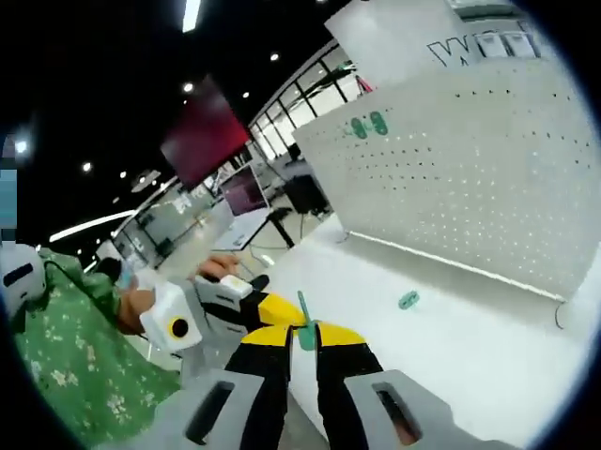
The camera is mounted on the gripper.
the desk near 451,327 observed depth ... 24.6 cm
the spot at pixel 199,96 observed depth ... 55.6 cm
the spot at pixel 325,281 observed depth ... 52.2 cm
the spot at pixel 377,120 observed depth ... 28.6 cm
the spot at pixel 340,115 observed depth ... 34.1 cm
